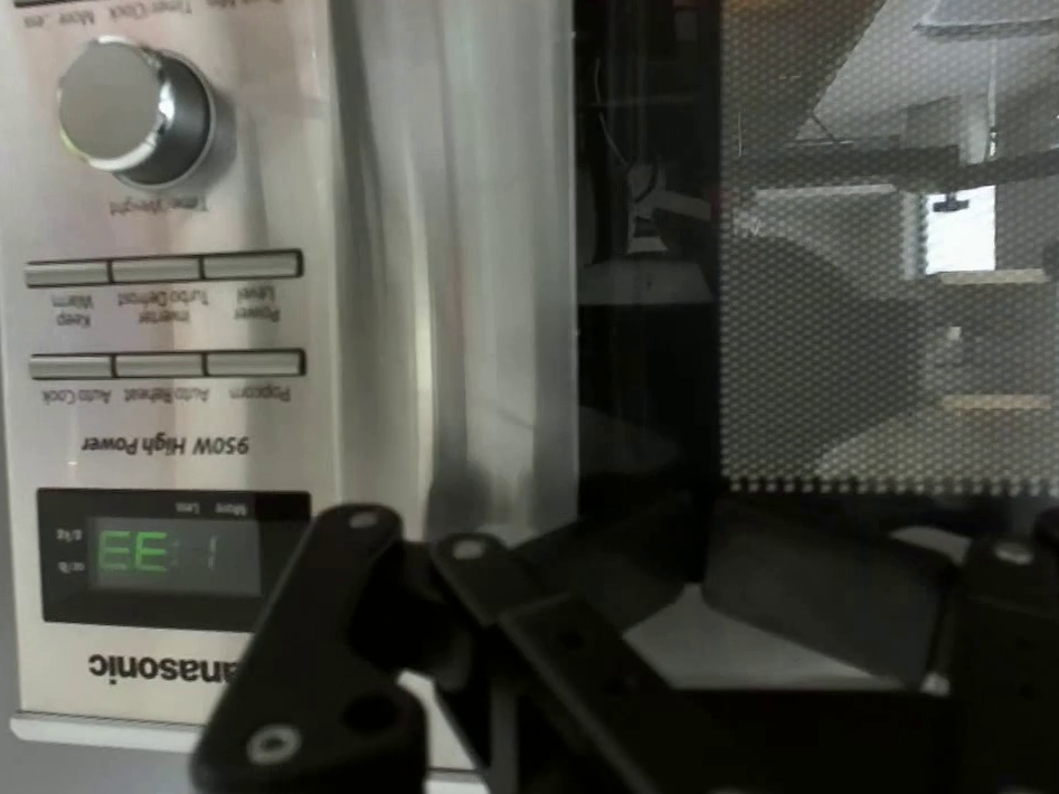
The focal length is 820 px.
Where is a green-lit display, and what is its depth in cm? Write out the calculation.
Position in the image: (169, 556)
Endpoints: (173, 592), (176, 519)
Size in the image = √((176 − 173)² + (592 − 519)²) = 73 px
Real size ≈ 1.6 cm
Distance = focal length × real size ÷ size in the image = 820 × 1.6 ÷ 73 = 18.0 cm
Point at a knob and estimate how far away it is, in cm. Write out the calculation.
Position in the image: (134, 97)
Endpoints: (110, 171), (160, 52)
Size in the image = √((160 − 110)² + (171 − 52)²) = 129 px
Real size ≈ 2.6 cm
Distance = focal length × real size ÷ size in the image = 820 × 2.6 ÷ 129 = 16.5 cm
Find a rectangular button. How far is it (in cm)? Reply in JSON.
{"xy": [248, 362], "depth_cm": 17.3}
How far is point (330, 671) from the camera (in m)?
0.094
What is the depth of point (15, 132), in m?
0.182
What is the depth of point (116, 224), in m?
0.178
